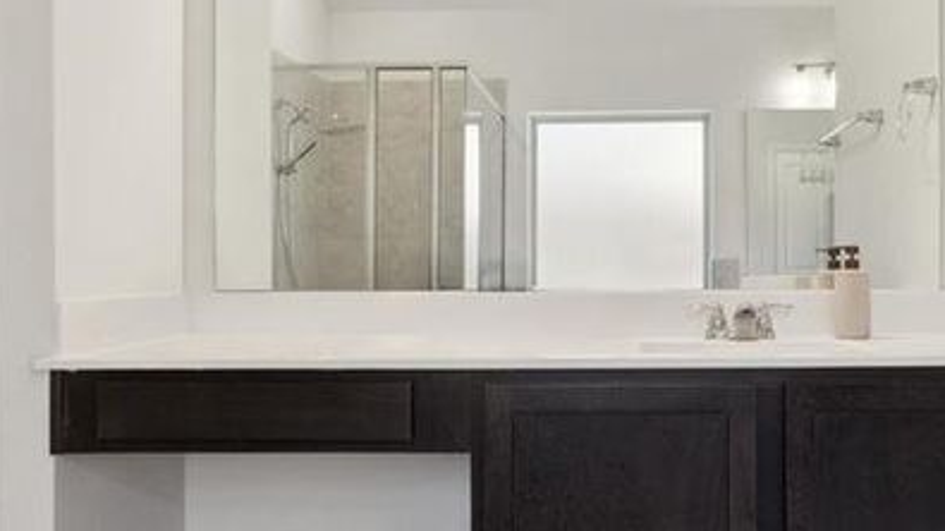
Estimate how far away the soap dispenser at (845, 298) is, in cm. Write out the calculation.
Edges: (843, 244), (855, 341)
True size ≈ 20.6 cm
Size in pixels = √((855 - 843)² + (341 - 244)²) = 98 px
Focal length ≈ 1070 px
Depth = focal length · true size / size in pixels = 1070 · 20.6 / 98 = 224.9 cm
